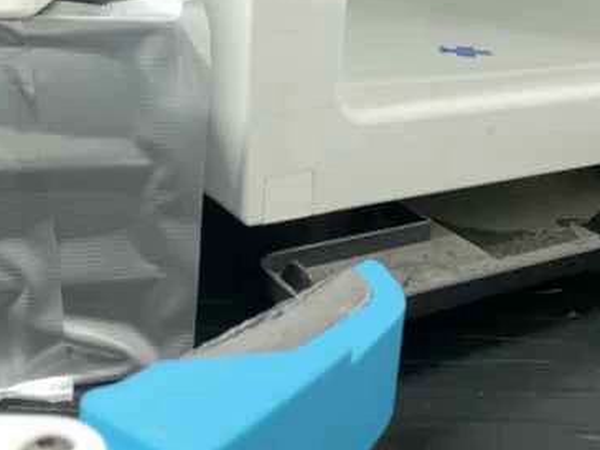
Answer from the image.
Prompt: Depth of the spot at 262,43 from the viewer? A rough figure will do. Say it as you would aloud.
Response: twenty-one centimetres

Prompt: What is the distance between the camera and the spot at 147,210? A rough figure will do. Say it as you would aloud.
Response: twenty-one centimetres

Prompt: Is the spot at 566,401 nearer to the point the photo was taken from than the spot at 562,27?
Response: yep

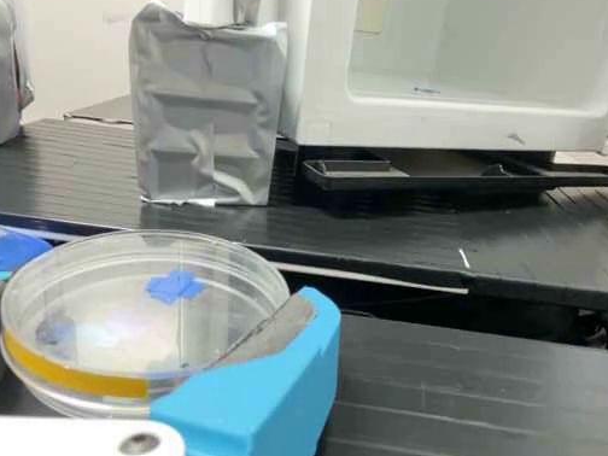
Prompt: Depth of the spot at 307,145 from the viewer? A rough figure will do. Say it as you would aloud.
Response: forty centimetres

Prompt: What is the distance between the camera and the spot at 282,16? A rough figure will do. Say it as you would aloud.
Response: thirty-nine centimetres

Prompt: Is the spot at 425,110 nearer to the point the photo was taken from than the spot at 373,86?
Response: yep

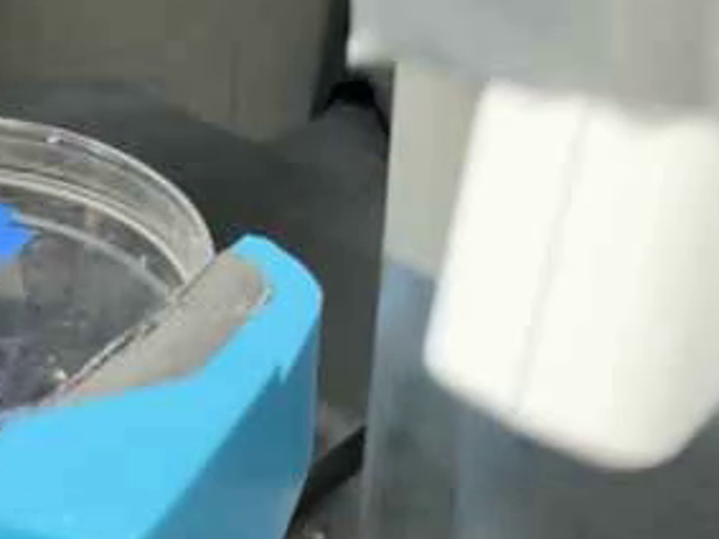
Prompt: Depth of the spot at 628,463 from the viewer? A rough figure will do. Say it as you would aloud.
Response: eight centimetres

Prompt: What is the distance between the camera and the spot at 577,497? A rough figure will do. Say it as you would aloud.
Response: twelve centimetres

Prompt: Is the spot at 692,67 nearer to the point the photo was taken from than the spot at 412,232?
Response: yep

